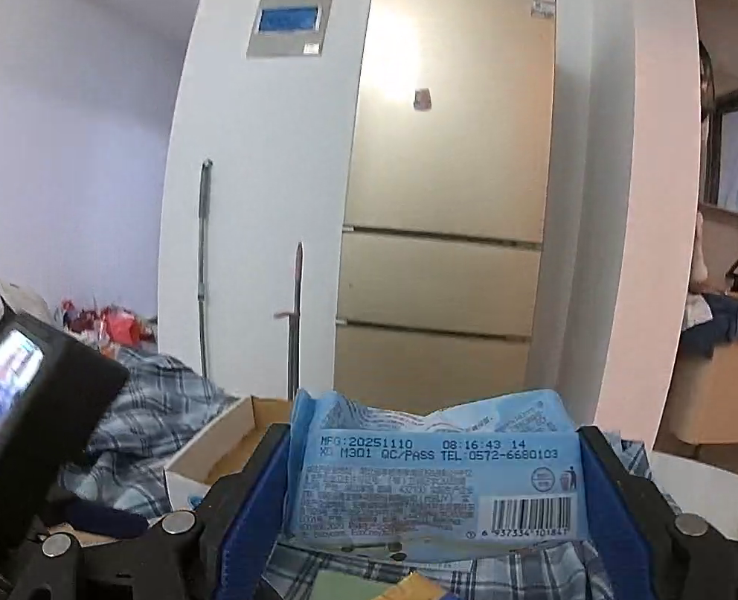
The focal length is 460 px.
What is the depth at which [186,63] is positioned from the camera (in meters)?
1.704

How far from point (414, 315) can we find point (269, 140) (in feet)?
3.230

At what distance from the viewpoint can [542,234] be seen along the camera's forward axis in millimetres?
1099

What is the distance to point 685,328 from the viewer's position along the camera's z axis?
114.7cm

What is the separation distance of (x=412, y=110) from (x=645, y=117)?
2.225ft

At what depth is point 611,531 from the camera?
0.073 m

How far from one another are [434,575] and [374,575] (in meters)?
0.042

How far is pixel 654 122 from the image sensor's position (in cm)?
106.3

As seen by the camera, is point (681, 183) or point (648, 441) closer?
point (681, 183)

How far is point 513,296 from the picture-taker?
1129mm

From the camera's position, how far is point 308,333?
5.804ft

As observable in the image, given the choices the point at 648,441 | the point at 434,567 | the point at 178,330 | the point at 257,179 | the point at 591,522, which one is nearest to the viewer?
the point at 591,522

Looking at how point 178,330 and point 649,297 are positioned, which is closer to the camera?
point 649,297

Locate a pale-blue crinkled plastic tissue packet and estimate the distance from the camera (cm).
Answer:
(436,470), 9.4 cm

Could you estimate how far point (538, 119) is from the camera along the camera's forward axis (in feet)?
3.484

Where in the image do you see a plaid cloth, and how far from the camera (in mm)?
(551,581), 260 mm

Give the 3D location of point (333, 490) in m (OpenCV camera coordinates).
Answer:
(-0.009, 0.042, 0.094)

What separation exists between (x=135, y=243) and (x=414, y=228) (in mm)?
2892

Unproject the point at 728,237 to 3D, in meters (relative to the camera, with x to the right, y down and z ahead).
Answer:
(1.432, -0.266, 1.412)
